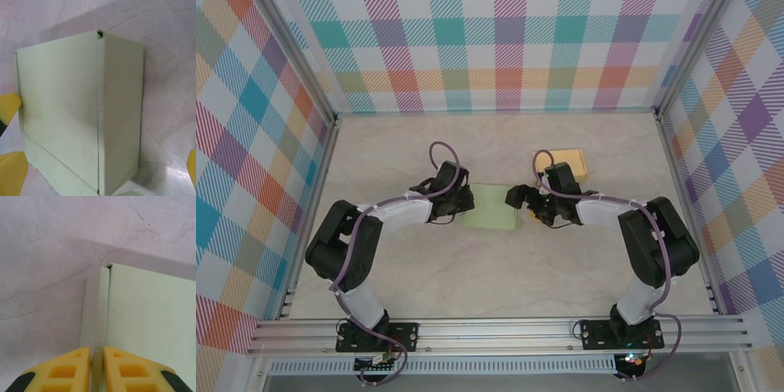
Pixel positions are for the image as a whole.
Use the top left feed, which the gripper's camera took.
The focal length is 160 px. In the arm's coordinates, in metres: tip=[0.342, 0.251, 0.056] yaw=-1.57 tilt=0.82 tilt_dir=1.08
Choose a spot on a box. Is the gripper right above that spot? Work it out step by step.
Box: pixel (70, 110)
Going straight down, the gripper lands at: (116, 153)
Offset right in the image ≈ -0.036 m
Offset up in the image ≈ 0.024 m
Image right, in the arm's axes = (cos(yaw), sin(yaw)) = (cos(-1.57), sin(-1.57)) = (0.001, -1.000)
Image up, in the arm's axes = (-sin(yaw), cos(yaw)) = (1.000, 0.001)
Move = offset right · image right + offset up · image up = -0.036 · (0.001, -1.000) + 0.024 · (1.000, 0.001) = (0.024, 0.036) m
Target = tip + move = (0.342, 0.251) + (0.024, 0.036) = (0.366, 0.287) m
Distance to move = √(0.024² + 0.036²) = 0.043 m
Lined up (within 0.02 m)? 0.043 ≥ 0.02, so no
